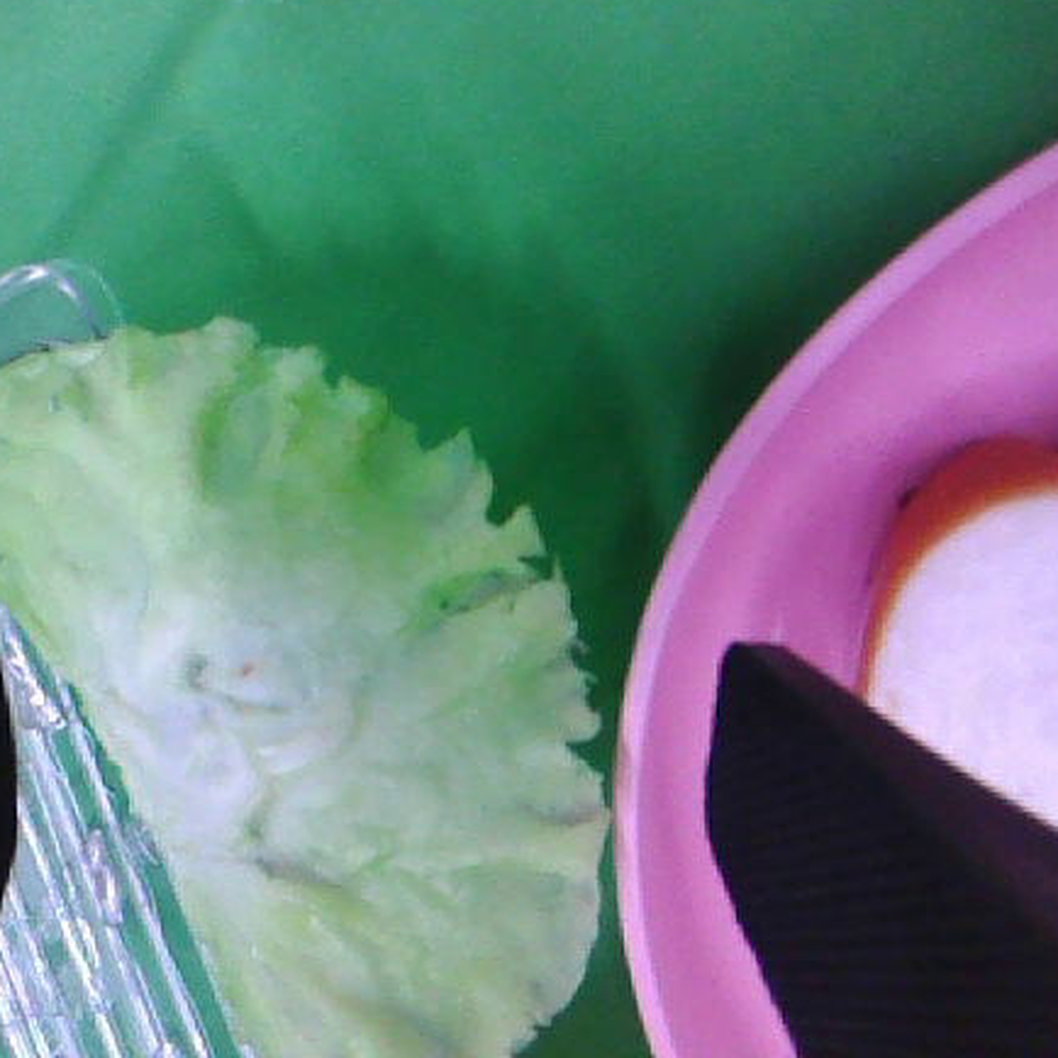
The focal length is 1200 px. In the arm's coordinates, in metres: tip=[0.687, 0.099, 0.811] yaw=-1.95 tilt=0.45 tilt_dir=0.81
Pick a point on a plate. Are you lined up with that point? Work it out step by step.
Plate: pixel (1003, 327)
Where the gripper would land: (462, 623)
Error right in the picture ≈ 0.058 m
Error up in the picture ≈ 0.038 m
Picture right, in the arm's axes = (cos(yaw), sin(yaw)) = (cos(-1.95), sin(-1.95)) = (-0.370, -0.929)
Picture up, in the arm's axes = (-sin(yaw), cos(yaw)) = (0.929, -0.370)
Move = error right · picture right + error up · picture up = 0.058 · (-0.370, -0.929) + 0.038 · (0.929, -0.370) = (0.014, -0.068) m
Goal = tip + move = (0.687, 0.099) + (0.014, -0.068) = (0.701, 0.031) m
Distance to move = √(0.014² + (-0.068)²) = 0.069 m
Lined up (within 0.02 m)? 0.069 ≥ 0.02, so no
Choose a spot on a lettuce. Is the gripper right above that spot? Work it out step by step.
Lettuce: pixel (330, 686)
Where the gripper would land: (462, 623)
Error right in the picture ≈ -0.016 m
Error up in the picture ≈ -0.009 m
Picture right, in the arm's axes = (cos(yaw), sin(yaw)) = (cos(-1.95), sin(-1.95)) = (-0.370, -0.929)
Picture up, in the arm's axes = (-sin(yaw), cos(yaw)) = (0.929, -0.370)
Move = error right · picture right + error up · picture up = -0.016 · (-0.370, -0.929) + (-0.009) · (0.929, -0.370) = (-0.002, 0.018) m
Goal = tip + move = (0.687, 0.099) + (-0.002, 0.018) = (0.685, 0.117) m
Distance to move = √((-0.002)² + 0.018²) = 0.018 m
Lined up (within 0.02 m)? 0.018 < 0.02, so yes
